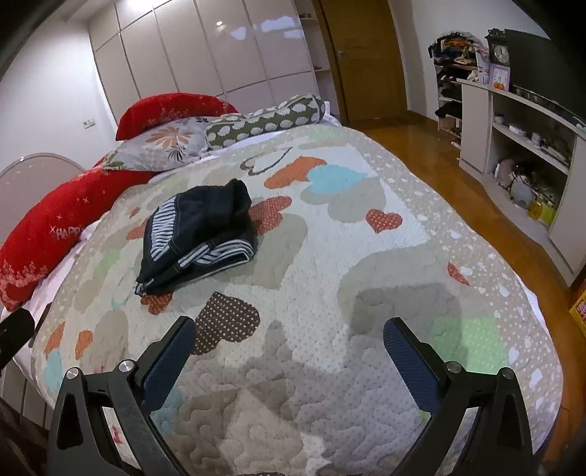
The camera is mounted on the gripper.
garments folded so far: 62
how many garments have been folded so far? 62 garments
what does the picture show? A robot gripper's two dark fingers in front of a bed with a patterned cover, with a folded dark garment lying on it.
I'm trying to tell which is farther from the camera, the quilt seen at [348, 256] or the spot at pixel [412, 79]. The spot at pixel [412, 79].
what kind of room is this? A bedroom
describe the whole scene A bed with a light cover printed with hearts and patches fills most of the view, with a folded dark garment on it and pillows and red bedding at the far end and along the left. Pale wardrobe doors and a brown door are at the back, and on the right there's a shelf unit with a dark screen on top and assorted items on its shelves. Black gripper fingers reach in from the bottom of the frame.
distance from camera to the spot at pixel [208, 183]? 46.5 cm.
